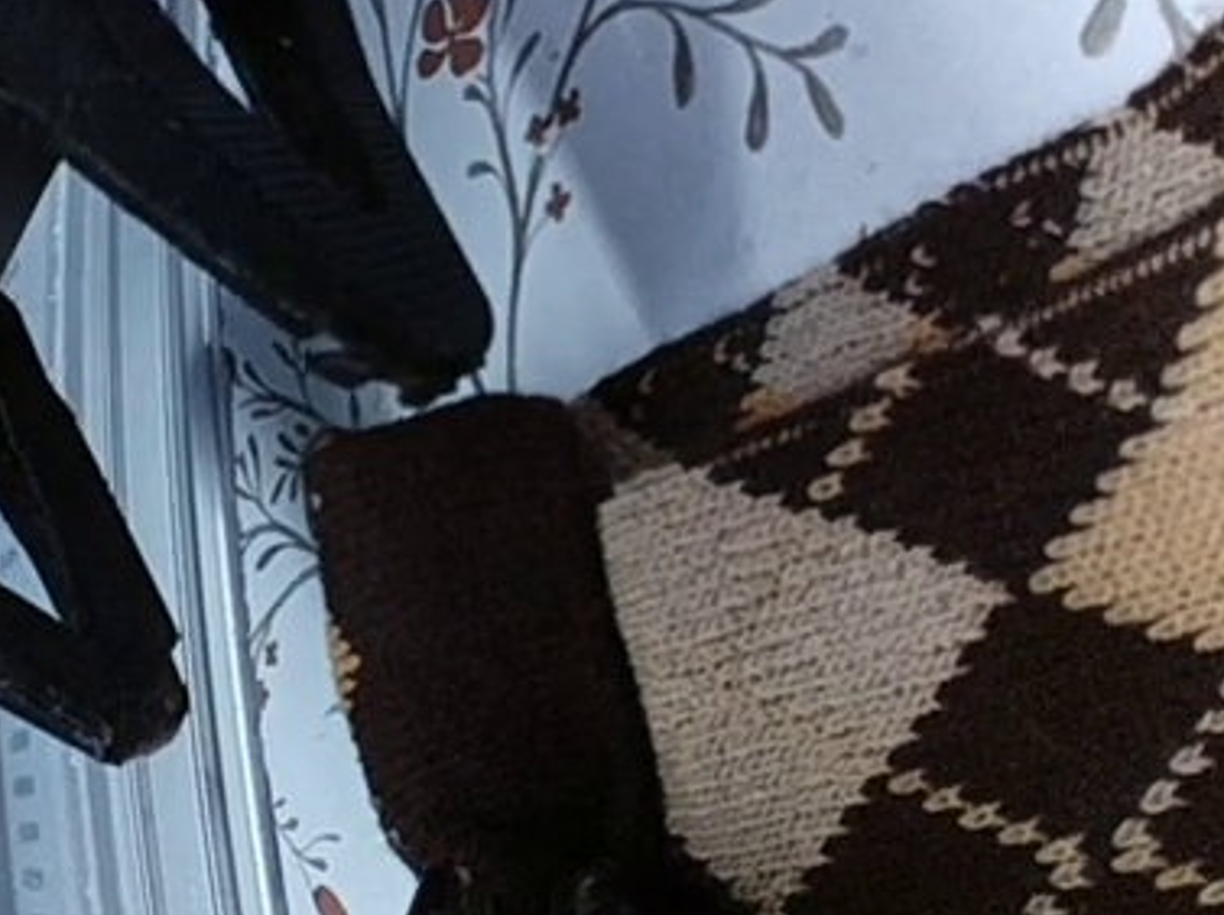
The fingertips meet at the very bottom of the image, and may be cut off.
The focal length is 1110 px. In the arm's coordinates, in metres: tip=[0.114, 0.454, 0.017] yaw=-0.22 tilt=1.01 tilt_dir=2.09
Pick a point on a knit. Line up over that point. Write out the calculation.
Knit: pixel (1073, 559)
Spot straight below the gripper: (617, 881)
Error right in the image ~ 0.051 m
Error up in the image ~ 0.030 m
Image right, in the arm's axes = (cos(yaw), sin(yaw)) = (cos(-0.22), sin(-0.22)) = (0.976, -0.218)
Image up, in the arm's axes = (-sin(yaw), cos(yaw)) = (0.218, 0.976)
Move = error right * image right + error up * image up = 0.051 * (0.976, -0.218) + 0.030 * (0.218, 0.976) = (0.056, 0.018) m
New position = tip + move = (0.114, 0.454) + (0.056, 0.018) = (0.170, 0.472) m
Length of the move = sqrt(0.056**2 + 0.018**2) = 0.059 m
Lined up before the move (within 0.02 m)? 0.059 >= 0.02, so no
